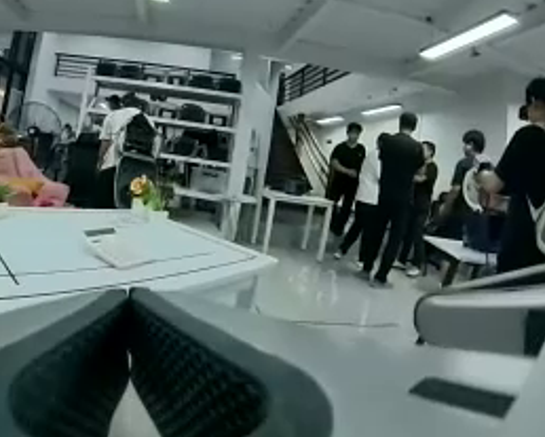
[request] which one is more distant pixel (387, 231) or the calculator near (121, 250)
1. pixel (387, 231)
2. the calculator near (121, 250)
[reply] 1
